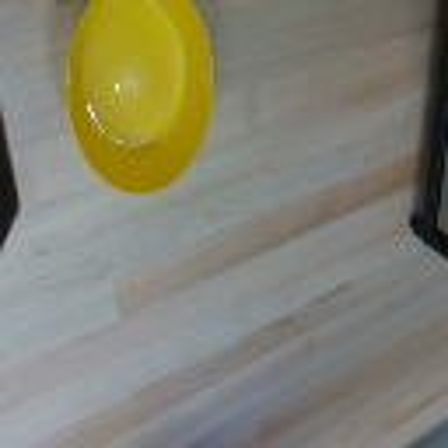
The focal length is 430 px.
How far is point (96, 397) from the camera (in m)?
0.449
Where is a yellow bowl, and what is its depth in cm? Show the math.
Location: (141, 75)
Opposite edges: (68, 96), (211, 96)
Apparent size = 211 - 68 = 143 px
Actual size ≈ 11.8 cm
Distance = focal length * actual size / apparent size = 430 * 11.8 / 143 = 35.5 cm
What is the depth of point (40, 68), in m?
0.344
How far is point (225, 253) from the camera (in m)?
0.463
